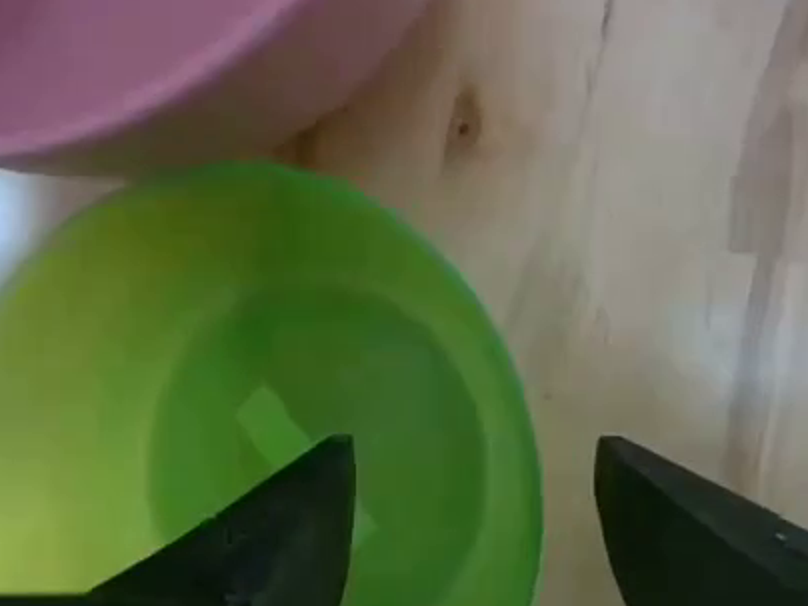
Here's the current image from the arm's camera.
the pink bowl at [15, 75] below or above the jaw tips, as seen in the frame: above
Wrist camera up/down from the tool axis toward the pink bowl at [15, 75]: up
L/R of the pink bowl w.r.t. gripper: left
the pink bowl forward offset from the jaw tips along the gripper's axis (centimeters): 6.3
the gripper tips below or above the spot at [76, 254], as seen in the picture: below
